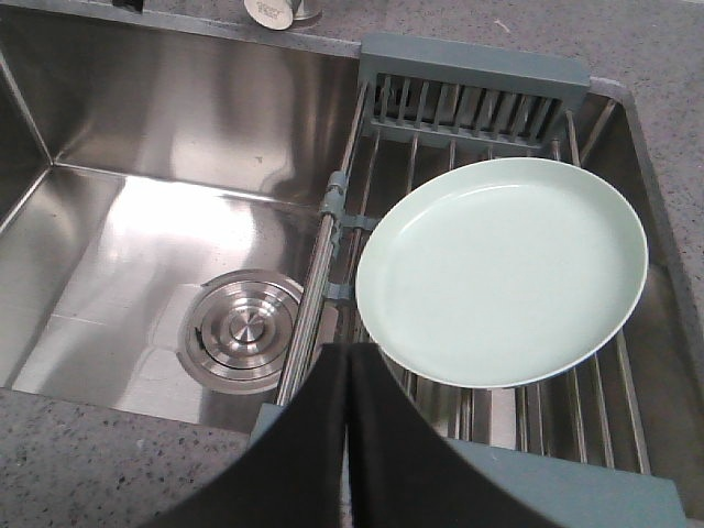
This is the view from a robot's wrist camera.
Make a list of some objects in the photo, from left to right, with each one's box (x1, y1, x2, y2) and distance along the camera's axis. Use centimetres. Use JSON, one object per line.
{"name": "stainless steel sink", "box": [0, 7, 704, 519], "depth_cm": 63.4}
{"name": "metal sink strainer", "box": [179, 270, 302, 394], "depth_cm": 53.4}
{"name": "gray dish drying rack", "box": [276, 34, 650, 474], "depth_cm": 49.1}
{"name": "white oval plate", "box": [356, 158, 648, 388], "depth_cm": 37.3}

